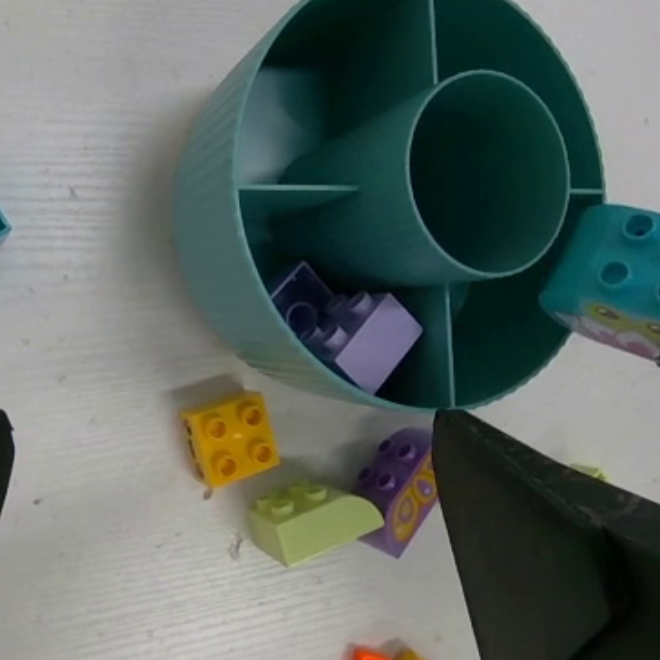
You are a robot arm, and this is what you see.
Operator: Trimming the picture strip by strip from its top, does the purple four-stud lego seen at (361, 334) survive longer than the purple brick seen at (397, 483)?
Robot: no
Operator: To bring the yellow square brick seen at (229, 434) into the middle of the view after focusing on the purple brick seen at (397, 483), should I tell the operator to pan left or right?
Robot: left
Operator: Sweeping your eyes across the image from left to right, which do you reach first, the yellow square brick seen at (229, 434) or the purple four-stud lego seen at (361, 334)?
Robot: the yellow square brick
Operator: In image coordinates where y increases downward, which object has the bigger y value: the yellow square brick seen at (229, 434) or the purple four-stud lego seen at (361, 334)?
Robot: the yellow square brick
